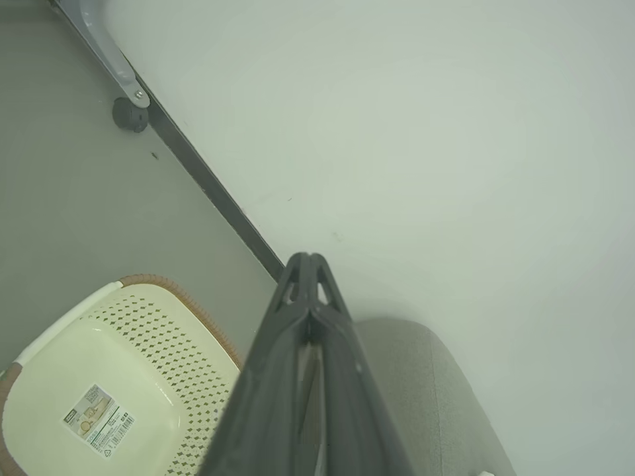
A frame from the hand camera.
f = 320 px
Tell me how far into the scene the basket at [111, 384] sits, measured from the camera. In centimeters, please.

43.4

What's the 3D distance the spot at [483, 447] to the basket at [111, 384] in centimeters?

70.5

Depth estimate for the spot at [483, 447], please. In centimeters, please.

63.3

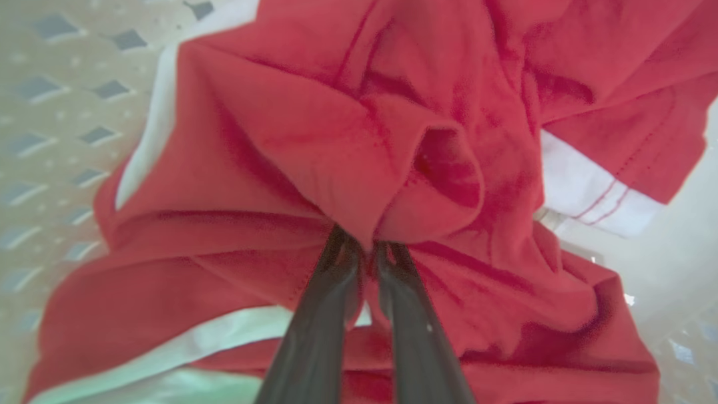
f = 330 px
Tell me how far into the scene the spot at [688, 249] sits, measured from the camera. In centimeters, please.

12.3

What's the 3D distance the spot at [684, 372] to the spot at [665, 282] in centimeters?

3.5

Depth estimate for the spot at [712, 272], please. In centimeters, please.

11.4

